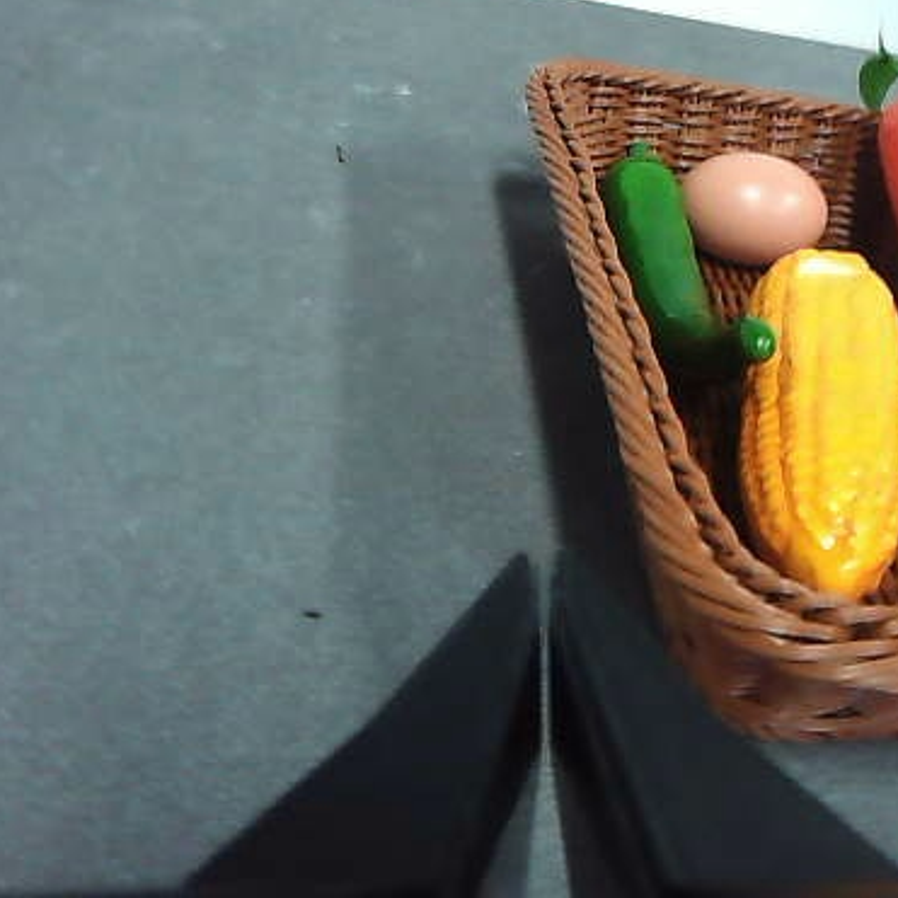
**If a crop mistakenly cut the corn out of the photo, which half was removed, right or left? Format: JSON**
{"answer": "right"}

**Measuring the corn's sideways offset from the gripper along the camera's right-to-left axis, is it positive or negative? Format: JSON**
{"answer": "negative"}

